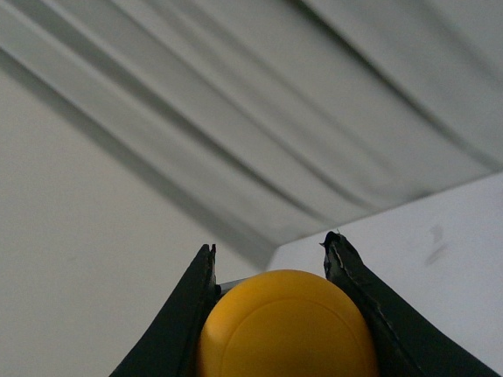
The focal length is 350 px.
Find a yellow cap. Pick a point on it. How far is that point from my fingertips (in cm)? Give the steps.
Where the fingertips would meet: at (256, 249), depth ≈ 10.0 cm
Yellow cap: at (285, 324), depth ≈ 6.8 cm
Forward = object depth − fingertip depth = 6.8 − 10.0 = -3.2 cm
Right of the fingertips ≈ 0.3 cm
Down from the fingertips ≈ 0.7 cm
Straight-line distance = √(forward² + right² + down²) = √((-3.2)² + 0.3² + 0.7²) = 3.3 cm
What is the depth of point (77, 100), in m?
0.80
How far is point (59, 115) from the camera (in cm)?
85.2
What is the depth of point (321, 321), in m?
0.07
